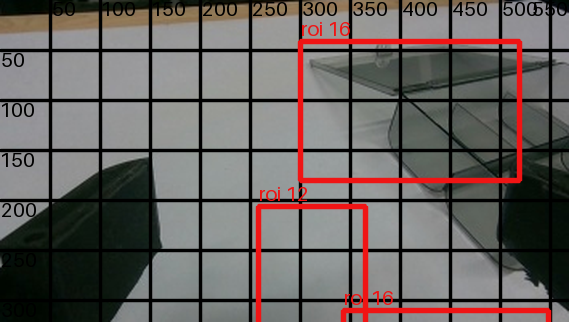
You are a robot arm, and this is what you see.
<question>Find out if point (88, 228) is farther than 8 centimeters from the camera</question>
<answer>no</answer>
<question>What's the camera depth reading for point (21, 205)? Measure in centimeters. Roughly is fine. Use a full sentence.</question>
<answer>The depth of point (21, 205) is 19 centimeters.</answer>
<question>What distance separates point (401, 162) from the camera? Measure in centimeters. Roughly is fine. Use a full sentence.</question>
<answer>The estimated depth of point (401, 162) from the camera is 24 centimeters.</answer>
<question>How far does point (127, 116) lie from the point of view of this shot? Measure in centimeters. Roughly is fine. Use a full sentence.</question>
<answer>Measured from the camera, point (127, 116) is 26 centimeters away.</answer>
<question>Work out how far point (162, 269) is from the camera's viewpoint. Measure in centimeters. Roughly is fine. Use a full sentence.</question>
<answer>From the lens, point (162, 269) is about 17 centimeters away.</answer>
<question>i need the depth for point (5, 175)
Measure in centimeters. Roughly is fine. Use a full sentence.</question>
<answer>In this image, the depth of point (5, 175) is roughly 21 centimeters.</answer>
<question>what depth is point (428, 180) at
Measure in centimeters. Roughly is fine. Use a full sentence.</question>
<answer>The distance from the camera to point (428, 180) comes out to 22 centimeters.</answer>
